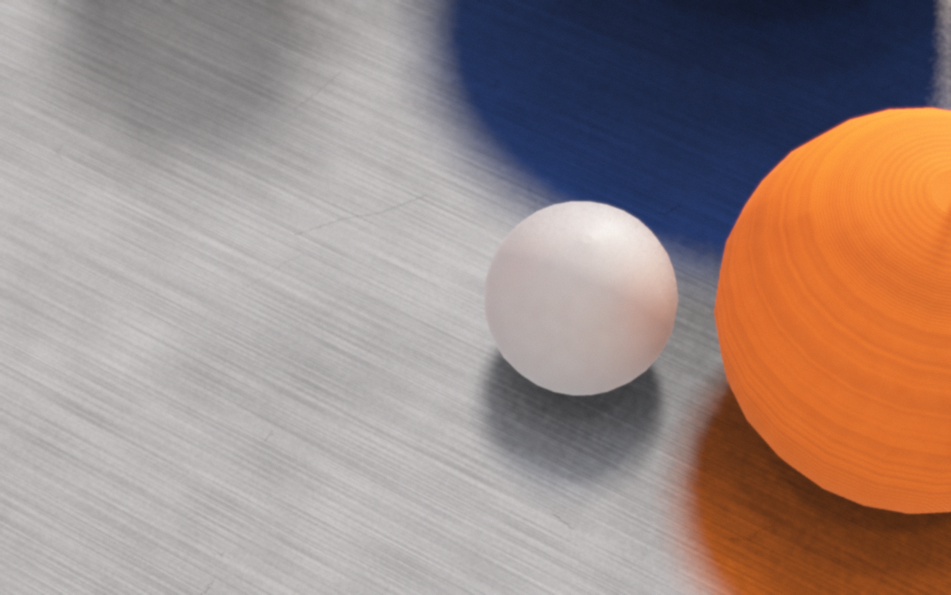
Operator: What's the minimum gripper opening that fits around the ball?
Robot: Approximately 39 millimeters.
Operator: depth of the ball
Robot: Somewhere near 375 millimeters.
